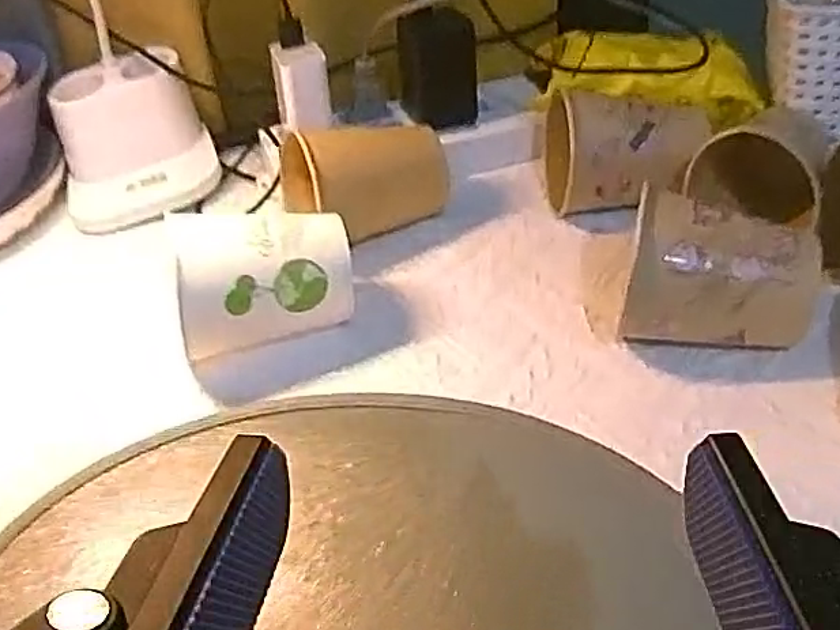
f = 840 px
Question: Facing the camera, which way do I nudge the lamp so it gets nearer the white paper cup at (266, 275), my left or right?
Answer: left

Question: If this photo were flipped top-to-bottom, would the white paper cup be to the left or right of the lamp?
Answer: right

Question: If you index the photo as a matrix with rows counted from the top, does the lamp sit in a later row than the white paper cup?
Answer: no

